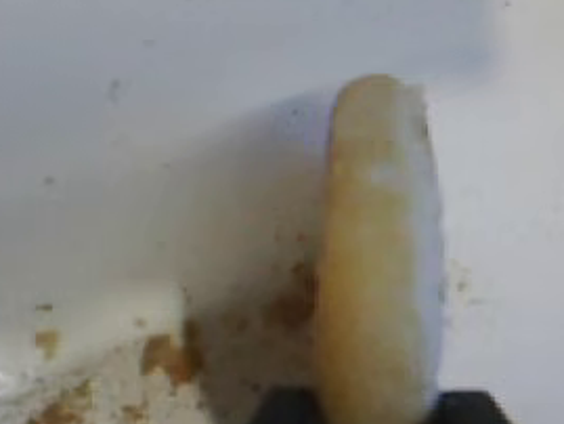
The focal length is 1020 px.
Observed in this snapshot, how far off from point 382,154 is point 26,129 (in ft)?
0.221

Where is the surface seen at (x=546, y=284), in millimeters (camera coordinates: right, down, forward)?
(53, 15, 204)

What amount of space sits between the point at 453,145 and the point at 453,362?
4.3 centimetres

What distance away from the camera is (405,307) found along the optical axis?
112mm

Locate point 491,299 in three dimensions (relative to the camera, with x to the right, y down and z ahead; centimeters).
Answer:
(4.1, 1.7, 20.0)

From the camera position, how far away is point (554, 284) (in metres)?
0.205

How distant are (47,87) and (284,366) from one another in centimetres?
6.4

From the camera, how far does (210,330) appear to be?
181 mm

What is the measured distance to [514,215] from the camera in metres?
0.198

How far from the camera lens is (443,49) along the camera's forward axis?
7.34 inches

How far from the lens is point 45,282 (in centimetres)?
17.0

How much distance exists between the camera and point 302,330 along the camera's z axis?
0.187 m

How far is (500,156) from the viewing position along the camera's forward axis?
195mm

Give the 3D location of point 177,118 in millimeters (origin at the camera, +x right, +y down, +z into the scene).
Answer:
(-17, -15, 172)

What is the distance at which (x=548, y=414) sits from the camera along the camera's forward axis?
21.0cm
